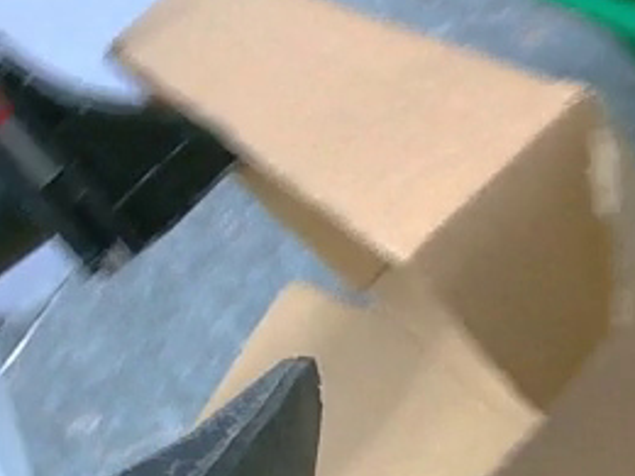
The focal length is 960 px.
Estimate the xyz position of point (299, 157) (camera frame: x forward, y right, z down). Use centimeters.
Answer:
(27.0, -0.4, -2.2)

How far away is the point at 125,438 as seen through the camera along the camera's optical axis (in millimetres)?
643

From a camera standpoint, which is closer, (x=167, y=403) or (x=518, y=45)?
(x=518, y=45)

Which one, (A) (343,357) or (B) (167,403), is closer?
(A) (343,357)

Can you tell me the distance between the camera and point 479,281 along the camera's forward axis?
0.725 ft

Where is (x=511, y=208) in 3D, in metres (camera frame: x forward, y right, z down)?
(0.218, 0.045, -0.007)

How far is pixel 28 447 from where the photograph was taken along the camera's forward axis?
726 millimetres

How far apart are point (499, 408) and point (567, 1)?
0.190 m

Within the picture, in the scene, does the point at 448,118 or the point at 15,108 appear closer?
the point at 448,118

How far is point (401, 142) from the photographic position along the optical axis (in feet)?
0.805

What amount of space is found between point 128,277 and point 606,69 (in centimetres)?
39.6

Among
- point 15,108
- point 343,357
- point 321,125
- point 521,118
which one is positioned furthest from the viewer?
point 343,357

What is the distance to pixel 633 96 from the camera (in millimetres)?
457

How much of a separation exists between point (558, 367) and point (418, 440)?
0.233 m

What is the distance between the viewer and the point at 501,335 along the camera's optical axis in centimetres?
22.8

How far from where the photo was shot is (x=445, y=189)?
0.220 m

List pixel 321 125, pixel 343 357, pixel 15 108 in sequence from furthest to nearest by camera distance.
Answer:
pixel 343 357 > pixel 15 108 > pixel 321 125

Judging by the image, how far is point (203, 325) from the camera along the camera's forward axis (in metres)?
0.635

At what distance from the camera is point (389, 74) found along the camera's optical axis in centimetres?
27.3

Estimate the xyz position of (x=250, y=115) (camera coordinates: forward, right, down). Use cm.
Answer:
(30.4, -2.0, -3.7)

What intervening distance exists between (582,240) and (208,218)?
0.478 metres

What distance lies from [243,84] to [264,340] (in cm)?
28.1

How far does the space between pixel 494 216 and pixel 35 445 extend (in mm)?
576
